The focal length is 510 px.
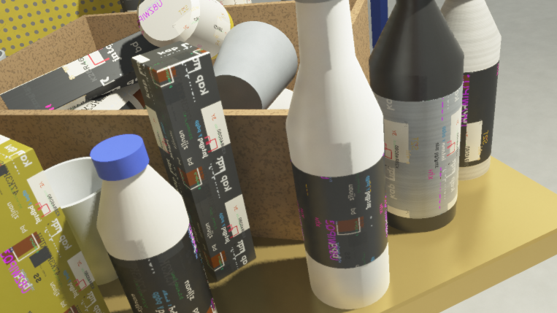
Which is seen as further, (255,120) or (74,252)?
(255,120)

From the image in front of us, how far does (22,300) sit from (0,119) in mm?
218

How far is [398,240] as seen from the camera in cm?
41.6

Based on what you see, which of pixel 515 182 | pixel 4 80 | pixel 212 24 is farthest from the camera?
pixel 4 80

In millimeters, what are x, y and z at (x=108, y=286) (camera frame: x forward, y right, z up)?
(420, -140, -107)

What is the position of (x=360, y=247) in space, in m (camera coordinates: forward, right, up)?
(0.334, 0.054, -0.060)

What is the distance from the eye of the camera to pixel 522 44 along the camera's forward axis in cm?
223.6

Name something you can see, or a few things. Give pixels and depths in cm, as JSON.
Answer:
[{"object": "cup", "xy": [254, 66], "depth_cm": 43.8}, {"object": "box", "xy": [197, 151], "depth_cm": 35.1}, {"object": "jar", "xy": [182, 16], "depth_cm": 50.3}, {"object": "bottle", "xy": [337, 153], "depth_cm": 29.5}]

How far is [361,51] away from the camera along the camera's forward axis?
1.898ft

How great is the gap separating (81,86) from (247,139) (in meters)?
0.249

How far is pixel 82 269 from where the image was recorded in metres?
0.327

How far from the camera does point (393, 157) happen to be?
392mm

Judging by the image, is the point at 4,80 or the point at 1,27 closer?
the point at 4,80

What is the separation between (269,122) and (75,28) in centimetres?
44.5

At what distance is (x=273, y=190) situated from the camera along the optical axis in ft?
1.354

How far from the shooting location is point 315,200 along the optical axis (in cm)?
31.9

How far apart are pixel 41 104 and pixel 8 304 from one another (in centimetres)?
28.8

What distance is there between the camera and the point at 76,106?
56.1cm
